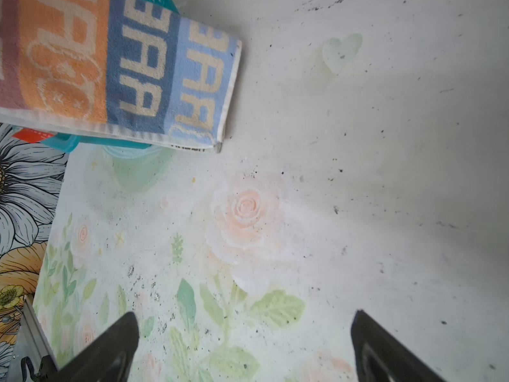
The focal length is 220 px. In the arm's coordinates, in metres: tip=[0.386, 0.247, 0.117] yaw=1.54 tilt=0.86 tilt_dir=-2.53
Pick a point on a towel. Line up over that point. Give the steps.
Towel: at (91, 62)
Going straight down, the gripper lands at: (315, 283)
Error right in the picture ≈ -0.156 m
Error up in the picture ≈ 0.185 m
Picture right, in the arm's axes = (cos(yaw), sin(yaw)) = (cos(1.54), sin(1.54)) = (0.031, 1.000)
Picture up, in the arm's axes = (-sin(yaw), cos(yaw)) = (-1.000, 0.031)
Move = error right × picture right + error up × picture up = -0.156 × (0.031, 1.000) + 0.185 × (-1.000, 0.031) = (-0.190, -0.150) m
New position = tip + move = (0.386, 0.247) + (-0.190, -0.150) = (0.196, 0.097) m
Distance to move = √((-0.190)² + (-0.150)²) = 0.242 m
Already lined up (within 0.02 m)? 0.242 ≥ 0.02, so no
